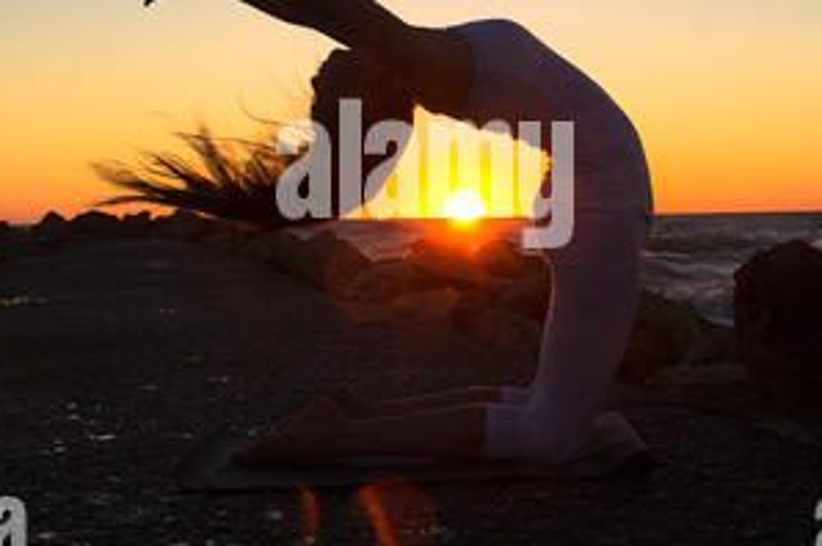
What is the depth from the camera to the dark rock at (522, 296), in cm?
575.0
